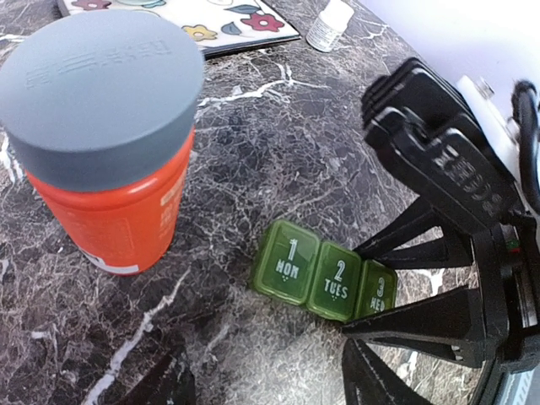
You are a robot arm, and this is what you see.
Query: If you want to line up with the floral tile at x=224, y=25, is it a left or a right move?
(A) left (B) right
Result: (A) left
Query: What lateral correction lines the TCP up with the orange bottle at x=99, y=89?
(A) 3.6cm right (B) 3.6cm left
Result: (B) 3.6cm left
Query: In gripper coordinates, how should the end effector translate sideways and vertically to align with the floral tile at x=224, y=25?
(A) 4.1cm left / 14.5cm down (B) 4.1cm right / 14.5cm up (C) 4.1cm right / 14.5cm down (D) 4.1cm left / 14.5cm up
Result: (D) 4.1cm left / 14.5cm up
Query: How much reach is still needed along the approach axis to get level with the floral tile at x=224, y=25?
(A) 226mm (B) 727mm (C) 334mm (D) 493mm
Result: (A) 226mm
